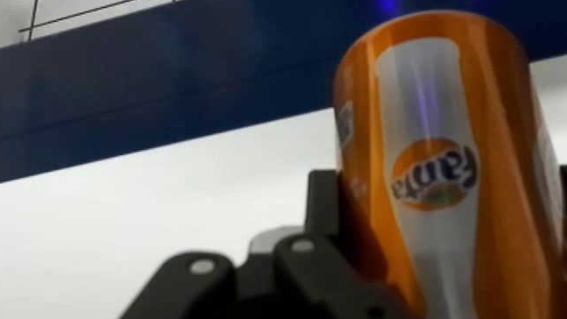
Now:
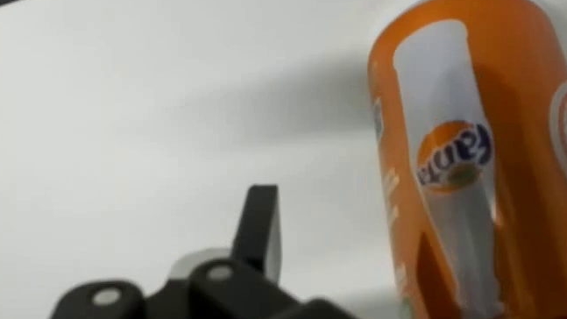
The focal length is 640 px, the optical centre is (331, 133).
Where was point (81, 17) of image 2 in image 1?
[145, 167]
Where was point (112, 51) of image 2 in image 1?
[163, 182]
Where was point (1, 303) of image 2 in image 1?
[45, 318]
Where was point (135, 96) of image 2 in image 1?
[175, 203]
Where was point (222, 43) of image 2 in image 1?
[241, 176]
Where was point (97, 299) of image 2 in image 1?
on the gripper
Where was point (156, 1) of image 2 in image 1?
[199, 158]
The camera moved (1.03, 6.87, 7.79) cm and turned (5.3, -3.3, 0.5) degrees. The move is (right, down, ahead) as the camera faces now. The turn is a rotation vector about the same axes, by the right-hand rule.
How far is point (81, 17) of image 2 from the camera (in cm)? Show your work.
Match in image 1: (145, 167)
Lens distortion: small
With the camera's turn undone = (145, 167) rotated by (-5.3, 3.3, -0.5) degrees = (183, 227)
Parallax in y = 227 - 17 = 210 px
Pixels from centre = 227 - 133 = 94 px
Depth = (focal length * move down - pixels from centre * move ahead) / parallax = (640 * 6.87 - 94 * 7.79) / 210 = (4396.8 - 732.26) / 210 = 3664.54 / 210 = 17.5 cm
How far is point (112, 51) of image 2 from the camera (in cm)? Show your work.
Match in image 1: (163, 182)
Lens distortion: small
With the camera's turn undone = (163, 182) rotated by (-5.3, 3.3, -0.5) degrees = (201, 242)
Parallax in y = 242 - 51 = 191 px
Pixels from centre = 242 - 133 = 109 px
Depth = (focal length * move down - pixels from centre * move ahead) / parallax = (640 * 6.87 - 109 * 7.79) / 191 = (4396.8 - 849.11) / 191 = 3547.69 / 191 = 18.6 cm
